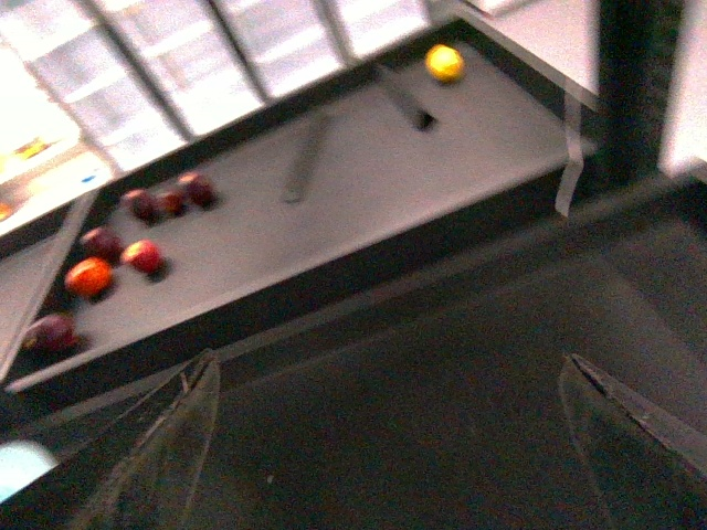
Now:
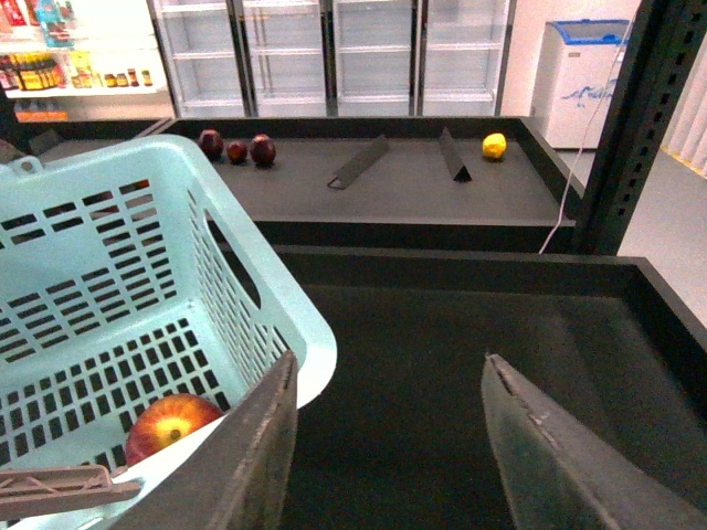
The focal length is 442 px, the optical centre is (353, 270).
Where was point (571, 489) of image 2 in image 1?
on the gripper
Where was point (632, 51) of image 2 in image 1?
out of view
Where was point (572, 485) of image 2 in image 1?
on the gripper
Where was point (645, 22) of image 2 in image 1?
out of view
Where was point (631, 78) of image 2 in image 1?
out of view
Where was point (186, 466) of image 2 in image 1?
on the gripper
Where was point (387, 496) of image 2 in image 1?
out of view
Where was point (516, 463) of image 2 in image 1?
on the gripper
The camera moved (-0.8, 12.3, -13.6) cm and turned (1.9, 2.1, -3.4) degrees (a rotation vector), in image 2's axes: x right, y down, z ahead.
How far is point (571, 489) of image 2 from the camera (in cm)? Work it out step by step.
Match in image 1: it moves with the camera, so can't triangulate
Depth ~ 6.8 cm
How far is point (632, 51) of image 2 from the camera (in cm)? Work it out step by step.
Match in image 1: out of view, so can't triangulate
Depth ~ 60.6 cm
